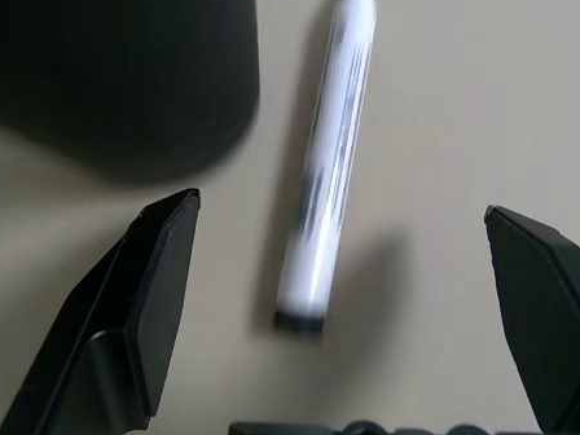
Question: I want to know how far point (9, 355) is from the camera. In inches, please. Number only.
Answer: 6

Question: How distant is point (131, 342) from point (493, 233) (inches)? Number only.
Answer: 3

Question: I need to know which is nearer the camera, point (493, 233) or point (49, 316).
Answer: point (493, 233)

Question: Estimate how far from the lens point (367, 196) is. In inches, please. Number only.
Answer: 6

